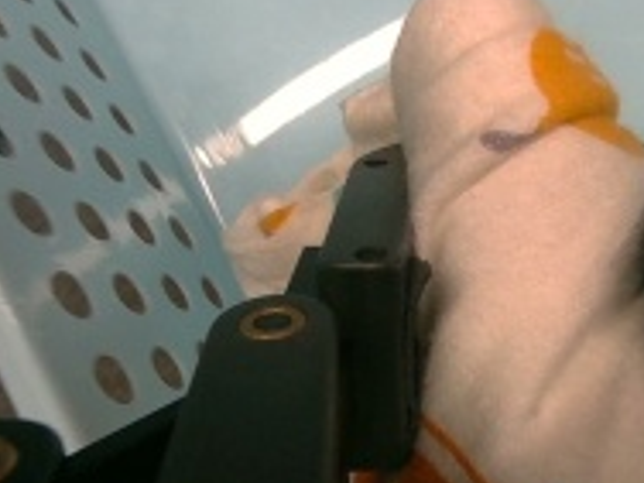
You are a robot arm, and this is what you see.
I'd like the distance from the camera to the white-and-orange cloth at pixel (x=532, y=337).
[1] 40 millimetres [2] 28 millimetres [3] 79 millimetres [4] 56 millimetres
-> 3
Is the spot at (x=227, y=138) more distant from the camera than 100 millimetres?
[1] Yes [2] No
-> 1
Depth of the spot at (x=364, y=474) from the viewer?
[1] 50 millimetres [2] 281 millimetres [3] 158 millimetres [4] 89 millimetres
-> 4
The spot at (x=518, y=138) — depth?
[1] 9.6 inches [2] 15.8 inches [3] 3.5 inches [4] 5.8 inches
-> 3
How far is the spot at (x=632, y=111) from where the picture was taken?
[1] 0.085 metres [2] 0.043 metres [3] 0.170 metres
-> 3
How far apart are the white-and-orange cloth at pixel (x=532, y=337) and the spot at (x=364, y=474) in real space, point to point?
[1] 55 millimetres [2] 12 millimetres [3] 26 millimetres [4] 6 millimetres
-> 3
